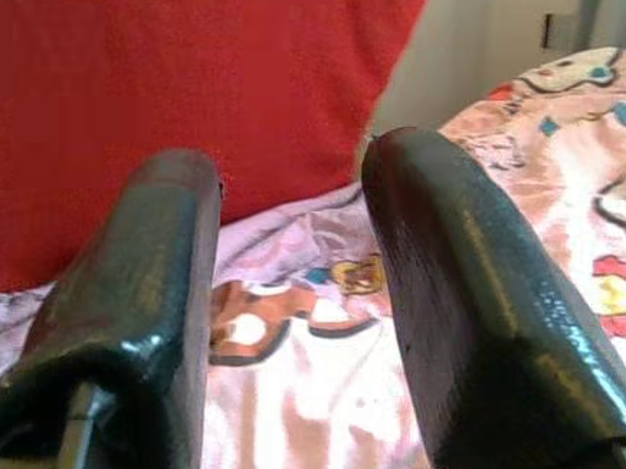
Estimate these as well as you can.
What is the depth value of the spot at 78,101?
50.3 cm from the camera.
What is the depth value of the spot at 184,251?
6.8 cm from the camera.
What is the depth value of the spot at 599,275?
65.1 cm from the camera.
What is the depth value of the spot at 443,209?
7.1 cm from the camera.
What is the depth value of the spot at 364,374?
48.2 cm from the camera.
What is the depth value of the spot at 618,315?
60.0 cm from the camera.
